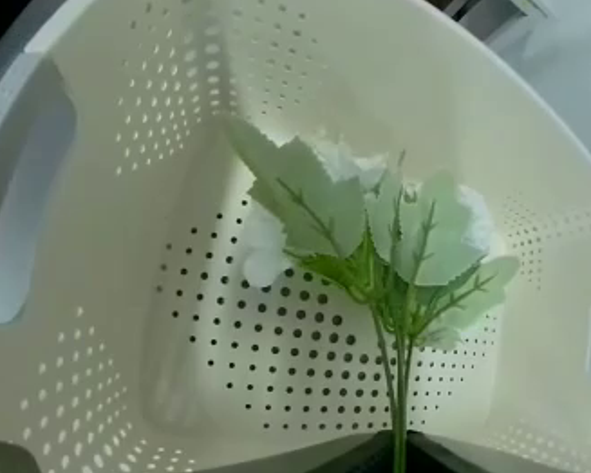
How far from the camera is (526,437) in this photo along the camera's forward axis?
141mm

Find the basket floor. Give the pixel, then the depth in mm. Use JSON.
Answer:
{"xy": [277, 351], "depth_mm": 194}

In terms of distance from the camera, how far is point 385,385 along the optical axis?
0.194 meters

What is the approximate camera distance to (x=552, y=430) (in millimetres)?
125

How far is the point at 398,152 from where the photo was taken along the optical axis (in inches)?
7.92

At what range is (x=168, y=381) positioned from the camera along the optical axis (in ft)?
0.577

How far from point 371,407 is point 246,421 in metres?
0.100

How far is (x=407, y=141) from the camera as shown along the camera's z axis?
0.611 ft

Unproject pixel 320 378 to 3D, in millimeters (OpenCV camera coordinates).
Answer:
(14, 105, 190)

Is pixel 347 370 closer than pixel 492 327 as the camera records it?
Yes

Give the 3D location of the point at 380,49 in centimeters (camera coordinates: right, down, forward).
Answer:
(3.6, -10.0, 13.0)

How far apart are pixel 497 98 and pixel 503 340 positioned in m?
0.240

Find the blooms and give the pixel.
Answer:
(369, 235)

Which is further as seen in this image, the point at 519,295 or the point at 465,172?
the point at 519,295

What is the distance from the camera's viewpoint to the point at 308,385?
188 mm

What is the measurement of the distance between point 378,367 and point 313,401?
0.194 feet

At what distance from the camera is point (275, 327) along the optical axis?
194 mm

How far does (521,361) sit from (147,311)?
325 mm

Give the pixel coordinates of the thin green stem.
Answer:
(396,421)
